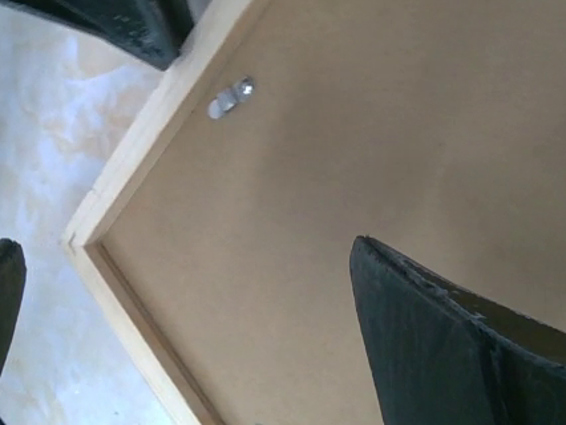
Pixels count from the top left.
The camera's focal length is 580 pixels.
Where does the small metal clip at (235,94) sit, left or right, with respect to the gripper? right
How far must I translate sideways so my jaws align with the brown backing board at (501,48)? right 9.5 cm
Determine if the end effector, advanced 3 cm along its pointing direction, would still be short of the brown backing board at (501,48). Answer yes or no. yes
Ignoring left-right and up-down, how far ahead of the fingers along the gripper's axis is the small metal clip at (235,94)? about 8.7 cm
